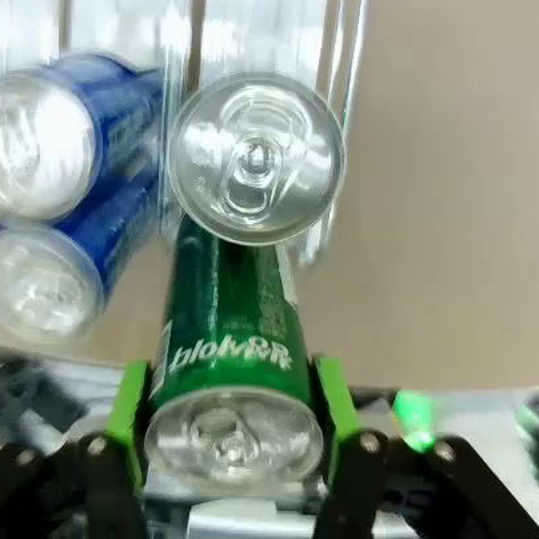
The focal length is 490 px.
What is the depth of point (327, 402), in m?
0.119
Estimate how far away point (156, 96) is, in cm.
23.7
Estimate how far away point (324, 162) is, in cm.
14.1
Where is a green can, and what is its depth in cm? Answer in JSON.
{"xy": [235, 426], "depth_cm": 11.2}
